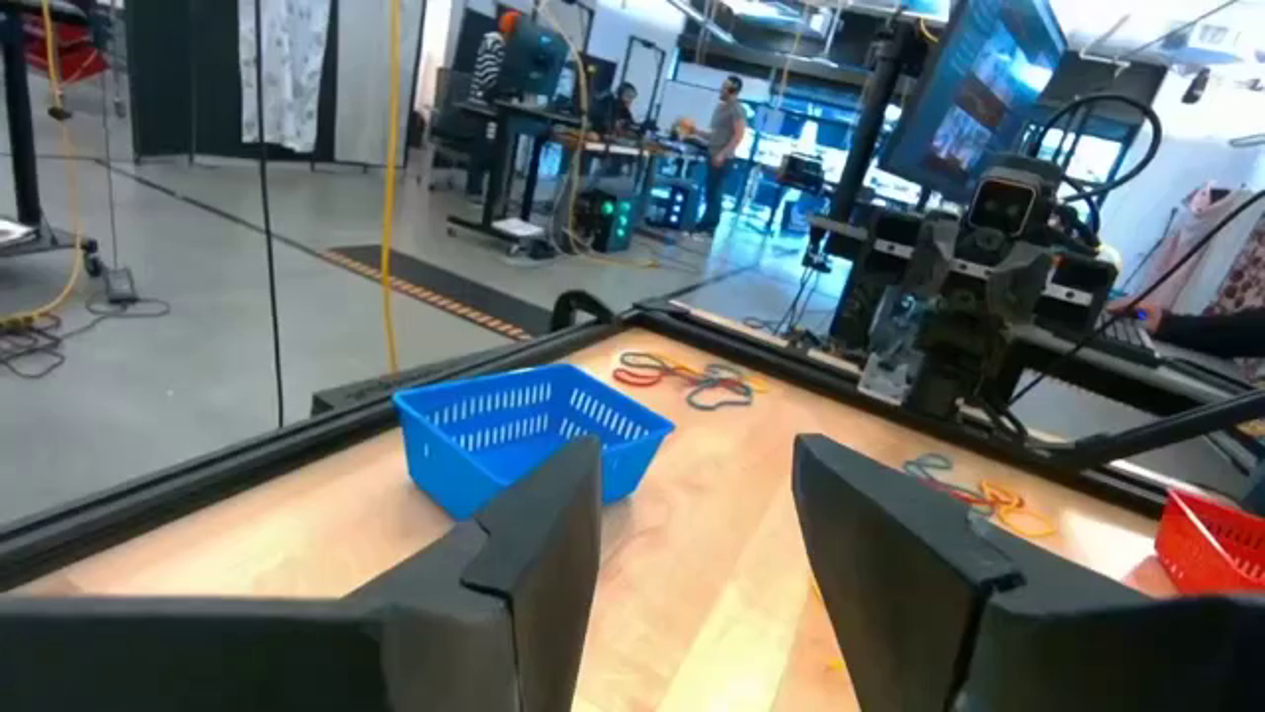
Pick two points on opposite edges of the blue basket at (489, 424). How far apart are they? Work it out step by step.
Physical span ≈ 17.0 cm
Edge pixels: (406, 454), (671, 423)
Apparent span = sqrt((671 - 406)^2 + (454 - 423)^2) = 267 px
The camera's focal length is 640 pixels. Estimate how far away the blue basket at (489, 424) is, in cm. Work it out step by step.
Distance = focal length * physical span / apparent span = 640 * 17.0 / 267 = 40.7 cm
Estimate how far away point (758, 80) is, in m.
5.060
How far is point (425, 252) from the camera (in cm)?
402.7
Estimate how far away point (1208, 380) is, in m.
1.019
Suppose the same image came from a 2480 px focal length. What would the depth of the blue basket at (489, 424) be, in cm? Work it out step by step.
Distance = focal length * physical span / apparent span = 2480 * 17.0 / 267 = 157.9 cm
